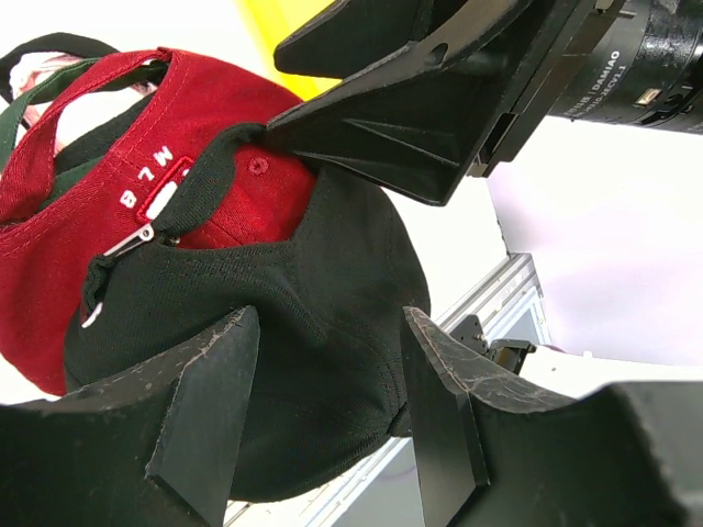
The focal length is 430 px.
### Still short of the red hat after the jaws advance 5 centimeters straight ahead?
No

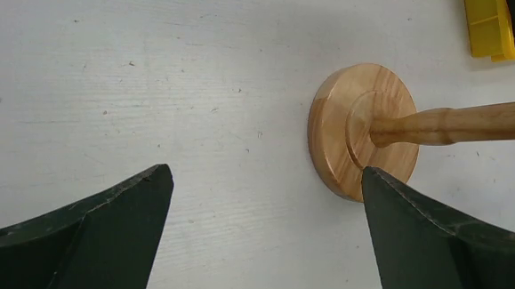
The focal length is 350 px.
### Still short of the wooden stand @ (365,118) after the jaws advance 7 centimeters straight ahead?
Yes

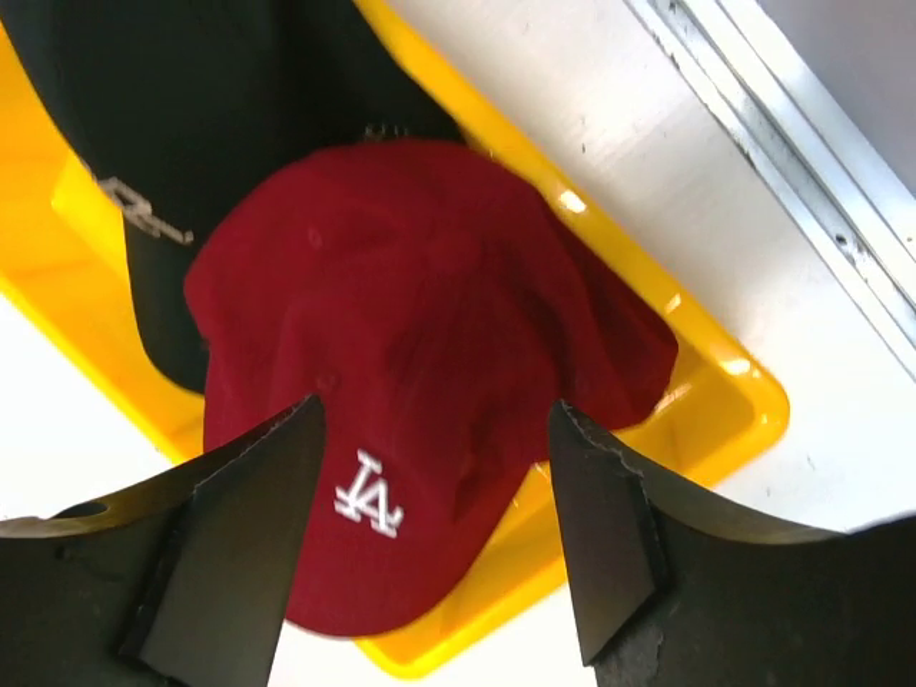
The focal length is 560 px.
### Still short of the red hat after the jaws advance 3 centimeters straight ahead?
Yes

